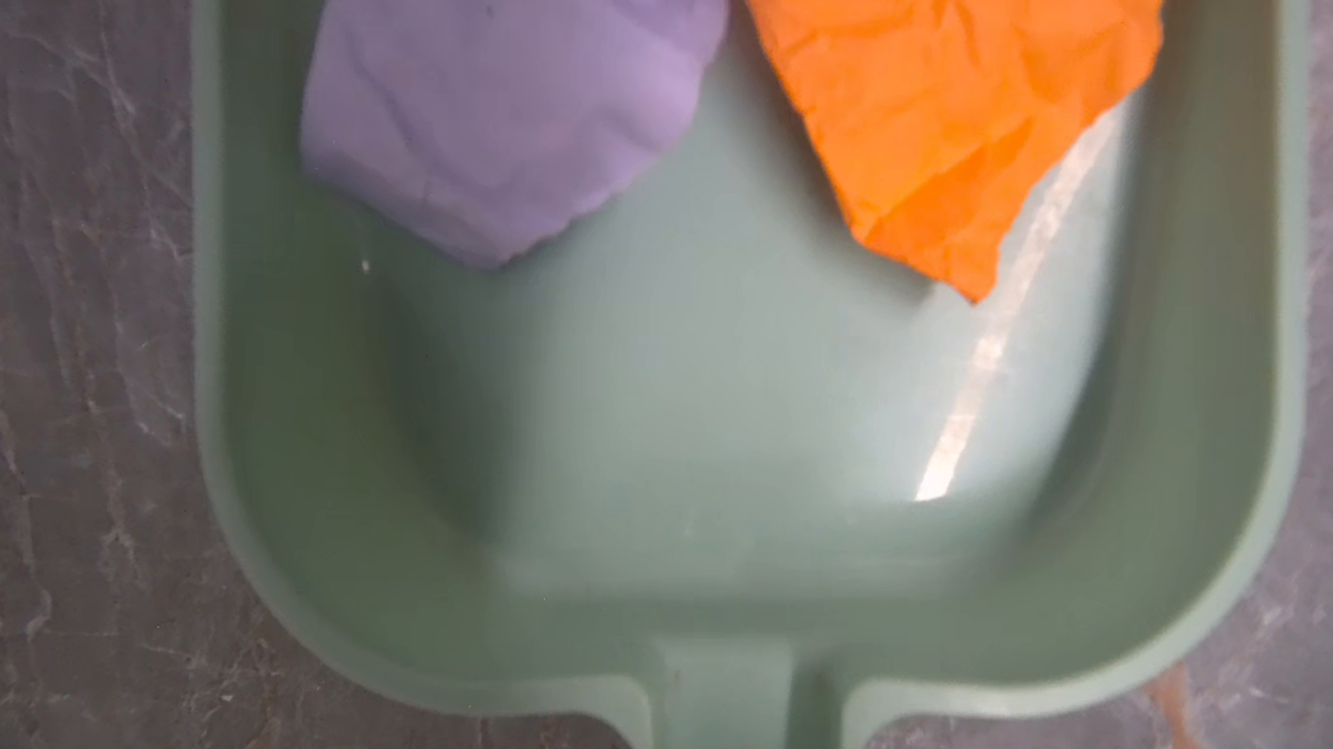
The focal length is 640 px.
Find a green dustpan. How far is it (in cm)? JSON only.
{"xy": [681, 481], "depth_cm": 11.1}
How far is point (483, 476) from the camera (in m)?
0.11
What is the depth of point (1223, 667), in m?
0.12
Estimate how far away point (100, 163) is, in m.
0.12
